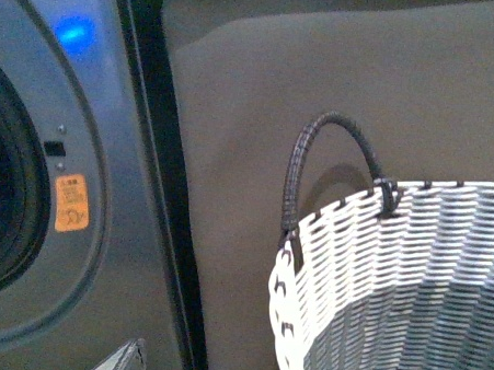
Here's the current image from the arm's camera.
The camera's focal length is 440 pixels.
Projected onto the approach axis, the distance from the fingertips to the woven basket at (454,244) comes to 24 centimeters.
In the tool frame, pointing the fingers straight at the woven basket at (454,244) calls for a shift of 14 centimeters to the right and 11 centimeters down.
